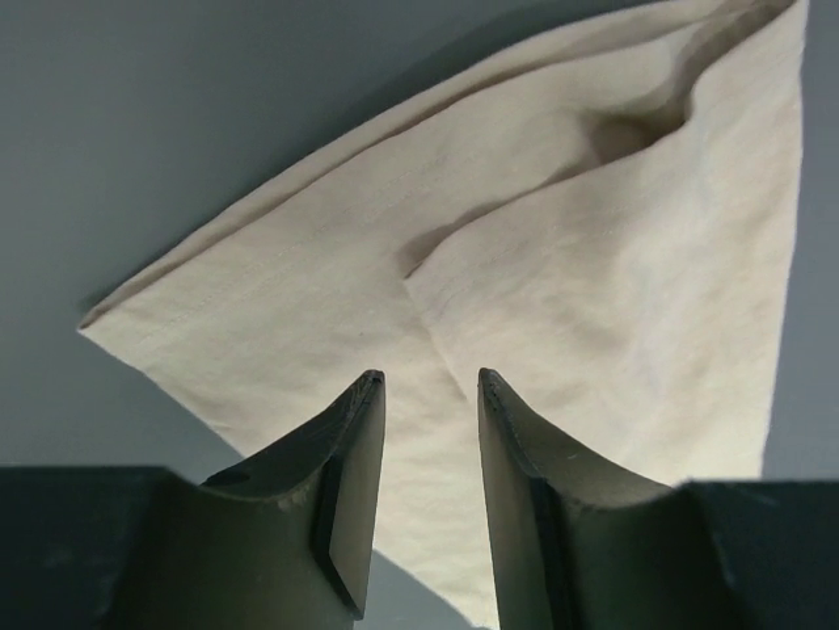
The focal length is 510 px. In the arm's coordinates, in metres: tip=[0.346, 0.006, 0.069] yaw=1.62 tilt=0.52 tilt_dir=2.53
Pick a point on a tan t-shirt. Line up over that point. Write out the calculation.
Tan t-shirt: at (590, 263)
Going straight down, the gripper lands at: (384, 304)
Gap right in the picture: about 0.077 m
Gap up in the picture: about 0.013 m
Picture right, in the arm's axes = (cos(yaw), sin(yaw)) = (cos(1.62), sin(1.62)) = (-0.049, 0.999)
Picture up, in the arm's axes = (-sin(yaw), cos(yaw)) = (-0.999, -0.049)
Move = gap right * picture right + gap up * picture up = 0.077 * (-0.049, 0.999) + 0.013 * (-0.999, -0.049) = (-0.017, 0.076) m
Goal = tip + move = (0.346, 0.006) + (-0.017, 0.076) = (0.329, 0.082) m
Length of the move = sqrt((-0.017)^2 + 0.076^2) = 0.078 m
Lined up to begin with (within 0.02 m)? 0.078 >= 0.02, so no
